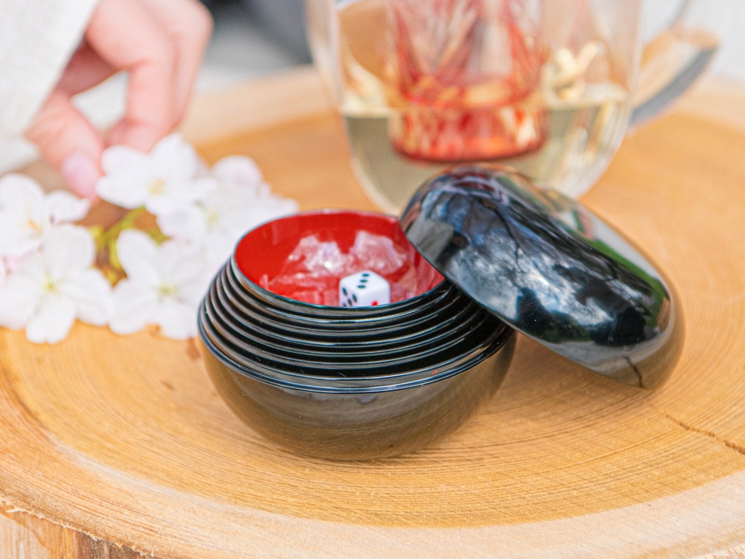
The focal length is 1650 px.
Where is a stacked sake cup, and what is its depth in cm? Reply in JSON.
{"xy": [348, 352], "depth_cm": 42.0}
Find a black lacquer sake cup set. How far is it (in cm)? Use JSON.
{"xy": [439, 321], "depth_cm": 42.8}
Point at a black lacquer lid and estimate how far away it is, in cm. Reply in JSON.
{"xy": [549, 270], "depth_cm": 42.7}
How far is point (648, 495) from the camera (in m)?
0.429
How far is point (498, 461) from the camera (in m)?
0.444
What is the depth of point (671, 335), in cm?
44.4
